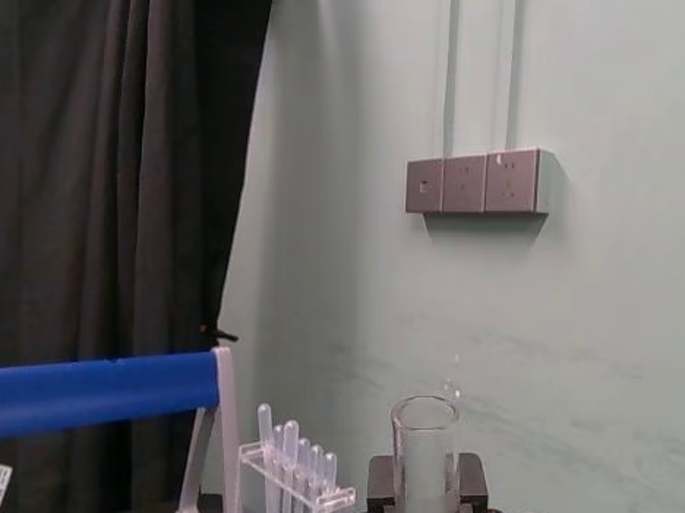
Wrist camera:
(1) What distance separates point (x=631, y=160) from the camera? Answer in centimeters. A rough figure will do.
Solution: 69
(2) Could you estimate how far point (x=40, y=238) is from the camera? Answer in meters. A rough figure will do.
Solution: 1.20
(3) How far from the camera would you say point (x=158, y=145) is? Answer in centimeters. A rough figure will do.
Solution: 104
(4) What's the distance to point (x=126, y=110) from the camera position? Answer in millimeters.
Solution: 1095
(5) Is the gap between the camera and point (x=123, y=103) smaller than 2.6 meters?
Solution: Yes.
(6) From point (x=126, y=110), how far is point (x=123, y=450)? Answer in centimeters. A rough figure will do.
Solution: 65
